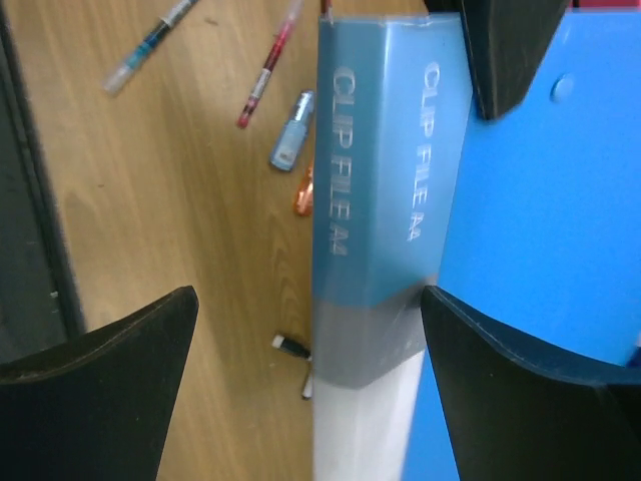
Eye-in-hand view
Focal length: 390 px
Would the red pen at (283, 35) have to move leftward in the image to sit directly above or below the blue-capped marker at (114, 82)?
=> yes
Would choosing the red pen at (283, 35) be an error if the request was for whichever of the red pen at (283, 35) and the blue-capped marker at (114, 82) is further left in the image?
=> yes
